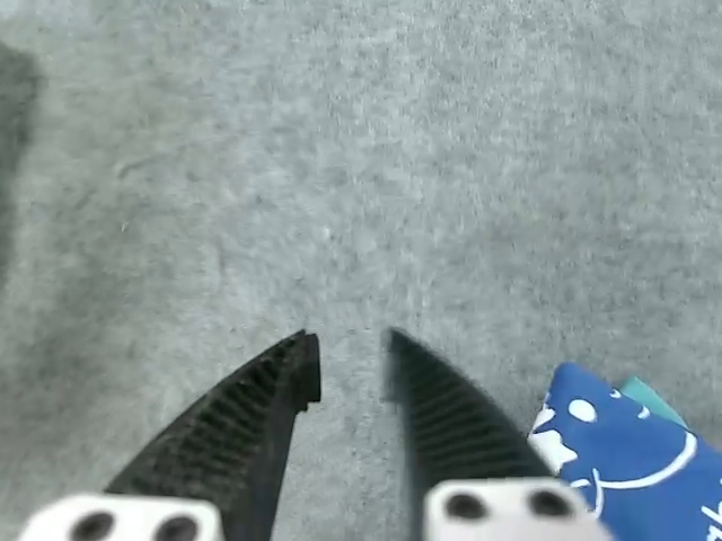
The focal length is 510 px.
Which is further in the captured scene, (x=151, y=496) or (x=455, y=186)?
(x=455, y=186)

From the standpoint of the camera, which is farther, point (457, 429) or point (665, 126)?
point (665, 126)

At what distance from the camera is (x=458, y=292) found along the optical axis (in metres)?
0.28

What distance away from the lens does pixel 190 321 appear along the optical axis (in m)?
0.26

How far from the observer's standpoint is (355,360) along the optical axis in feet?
0.88

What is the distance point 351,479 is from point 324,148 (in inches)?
6.88

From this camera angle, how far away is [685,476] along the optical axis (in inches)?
9.48

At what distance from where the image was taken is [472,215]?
0.28 metres

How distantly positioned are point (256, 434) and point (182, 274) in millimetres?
184

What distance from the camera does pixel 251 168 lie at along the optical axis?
0.27 m

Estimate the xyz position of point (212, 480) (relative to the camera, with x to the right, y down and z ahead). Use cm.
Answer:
(-2.2, 3.4, 8.2)

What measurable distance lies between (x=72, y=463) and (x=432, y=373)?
0.753ft

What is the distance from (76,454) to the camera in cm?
26.0

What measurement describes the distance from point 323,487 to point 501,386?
109 millimetres

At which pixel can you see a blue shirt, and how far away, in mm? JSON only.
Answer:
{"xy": [619, 454], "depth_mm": 244}

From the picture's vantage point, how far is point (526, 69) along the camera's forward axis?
0.28 meters

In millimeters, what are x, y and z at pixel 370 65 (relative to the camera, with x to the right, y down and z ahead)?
(9, -105, 273)

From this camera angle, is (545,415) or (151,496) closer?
(151,496)
